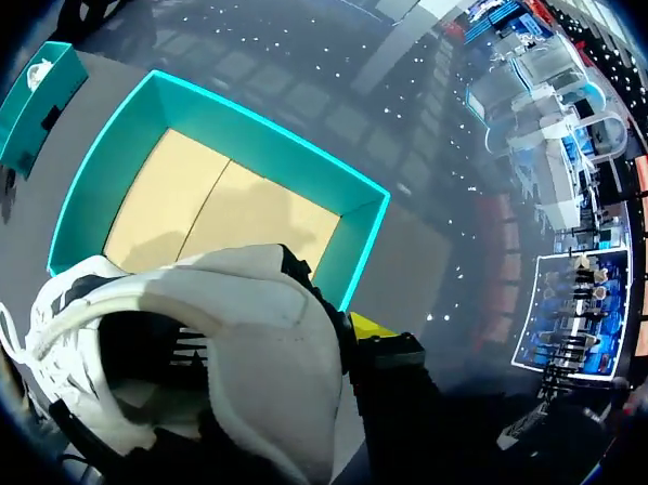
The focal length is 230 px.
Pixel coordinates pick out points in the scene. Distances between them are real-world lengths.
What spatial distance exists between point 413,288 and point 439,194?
234mm

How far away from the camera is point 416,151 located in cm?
47.8

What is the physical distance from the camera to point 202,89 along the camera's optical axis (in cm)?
20.2

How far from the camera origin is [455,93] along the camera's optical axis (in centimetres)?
57.9

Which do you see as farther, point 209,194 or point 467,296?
point 467,296

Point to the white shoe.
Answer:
(228,339)

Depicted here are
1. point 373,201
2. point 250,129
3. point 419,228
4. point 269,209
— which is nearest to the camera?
point 250,129

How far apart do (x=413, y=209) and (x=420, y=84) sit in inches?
16.15

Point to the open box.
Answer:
[107, 162]

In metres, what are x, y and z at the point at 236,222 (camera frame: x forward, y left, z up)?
(0.337, 0.135, 0.030)

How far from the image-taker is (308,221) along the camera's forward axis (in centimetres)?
37.3

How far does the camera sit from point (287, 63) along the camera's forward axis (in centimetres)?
38.7

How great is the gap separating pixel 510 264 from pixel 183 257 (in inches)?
36.32

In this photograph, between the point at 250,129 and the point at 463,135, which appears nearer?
the point at 250,129

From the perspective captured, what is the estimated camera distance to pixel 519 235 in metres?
0.65

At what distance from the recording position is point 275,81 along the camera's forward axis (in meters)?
0.38

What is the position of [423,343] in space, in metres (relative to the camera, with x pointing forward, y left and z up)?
(0.452, -0.223, -0.233)

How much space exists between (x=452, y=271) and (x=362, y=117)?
16.25 inches

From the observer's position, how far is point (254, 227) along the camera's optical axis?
0.34 m
